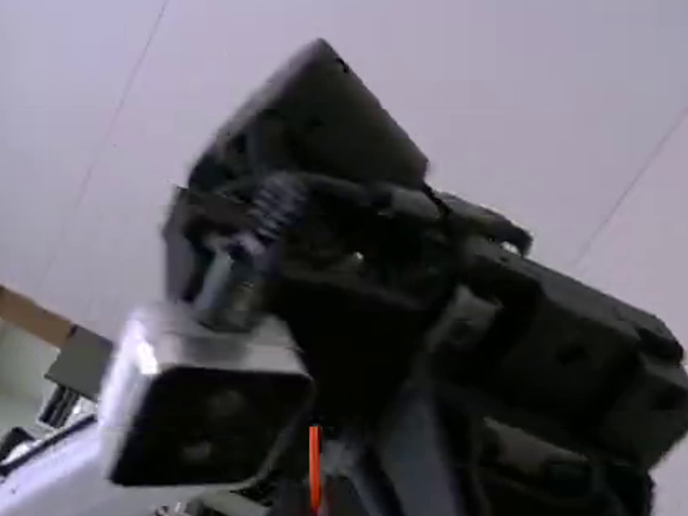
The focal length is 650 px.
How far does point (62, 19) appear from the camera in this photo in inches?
28.51

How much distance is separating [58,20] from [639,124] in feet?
2.27

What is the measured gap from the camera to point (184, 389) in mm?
137

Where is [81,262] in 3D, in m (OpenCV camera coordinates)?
(-0.339, 0.005, 0.822)

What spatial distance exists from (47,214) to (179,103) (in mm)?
223

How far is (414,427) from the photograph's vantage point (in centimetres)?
14.4

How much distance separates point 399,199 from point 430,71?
60.1 centimetres

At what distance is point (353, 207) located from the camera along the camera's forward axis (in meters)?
0.20

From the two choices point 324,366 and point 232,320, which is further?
point 324,366

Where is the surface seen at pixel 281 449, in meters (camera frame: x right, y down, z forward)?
(-0.016, 0.048, 0.162)

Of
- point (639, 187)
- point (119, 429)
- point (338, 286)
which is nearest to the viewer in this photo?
point (119, 429)

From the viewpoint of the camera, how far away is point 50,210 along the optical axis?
2.617ft

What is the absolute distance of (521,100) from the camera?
2.572 ft

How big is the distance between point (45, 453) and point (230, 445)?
22.3 cm

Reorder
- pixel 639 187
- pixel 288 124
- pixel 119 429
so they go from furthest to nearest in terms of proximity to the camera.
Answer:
pixel 639 187 > pixel 288 124 > pixel 119 429

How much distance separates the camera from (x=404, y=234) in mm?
206

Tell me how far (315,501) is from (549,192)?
792 mm

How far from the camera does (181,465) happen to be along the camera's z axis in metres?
0.15

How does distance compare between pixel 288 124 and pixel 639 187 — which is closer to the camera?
pixel 288 124

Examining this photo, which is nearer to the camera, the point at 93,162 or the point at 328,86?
the point at 328,86

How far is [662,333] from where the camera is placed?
16.2 cm

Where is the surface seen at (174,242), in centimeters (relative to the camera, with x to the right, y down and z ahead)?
(-4.2, -0.4, 16.0)

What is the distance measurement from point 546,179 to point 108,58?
544 millimetres
